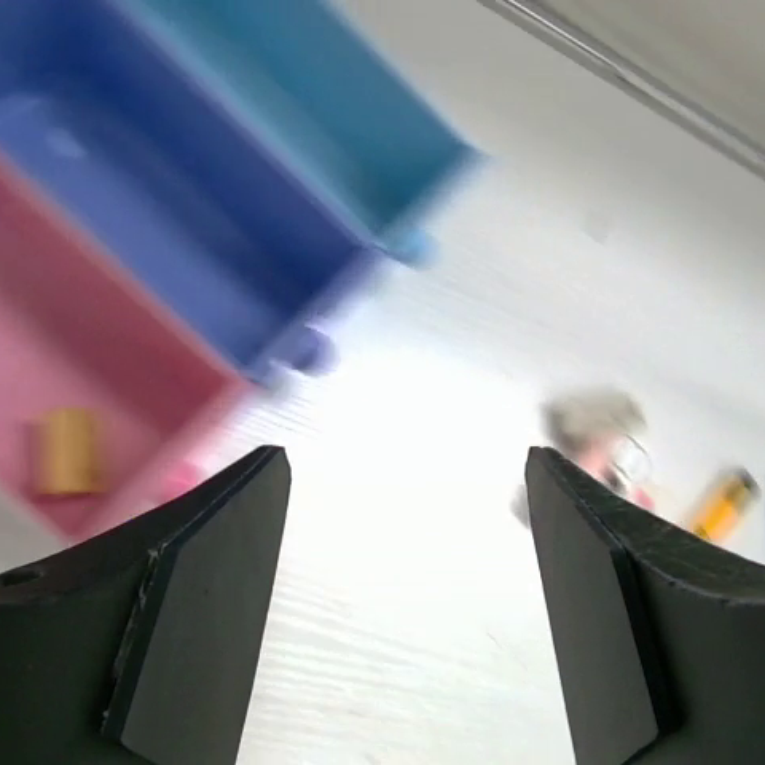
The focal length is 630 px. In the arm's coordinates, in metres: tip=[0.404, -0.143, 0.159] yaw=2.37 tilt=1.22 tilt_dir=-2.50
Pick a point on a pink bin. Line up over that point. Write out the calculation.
Pink bin: pixel (34, 325)
Spot straight below the gripper: (285, 517)
Gap right in the image ≈ -0.107 m
Gap up in the image ≈ 0.071 m
Image right, in the arm's axes = (cos(yaw), sin(yaw)) = (cos(2.37), sin(2.37)) = (-0.717, 0.697)
Image up, in the arm's axes = (-sin(yaw), cos(yaw)) = (-0.697, -0.717)
Move = gap right × image right + gap up × image up = -0.107 × (-0.717, 0.697) + 0.071 × (-0.697, -0.717) = (0.027, -0.125) m
Goal = tip + move = (0.404, -0.143) + (0.027, -0.125) = (0.431, -0.268) m
Length of the move = √(0.027² + (-0.125)²) = 0.128 m
Lined up before moving (within 0.02 m)? 0.128 ≥ 0.02, so no
